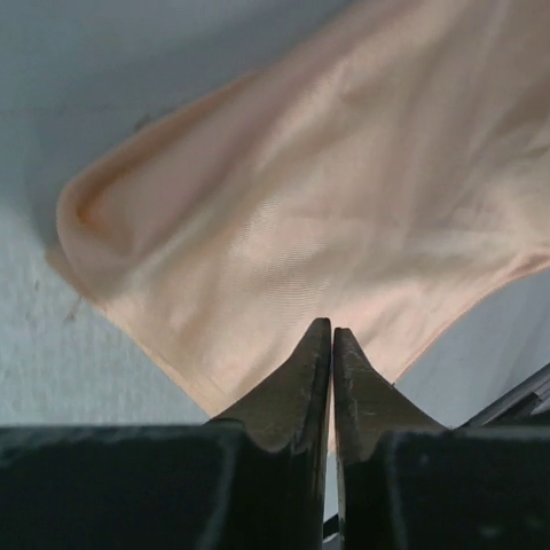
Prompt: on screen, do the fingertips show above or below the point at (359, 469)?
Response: Above.

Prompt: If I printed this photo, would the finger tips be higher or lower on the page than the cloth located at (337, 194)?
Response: Lower.

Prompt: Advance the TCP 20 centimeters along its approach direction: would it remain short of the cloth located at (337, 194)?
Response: Nope.

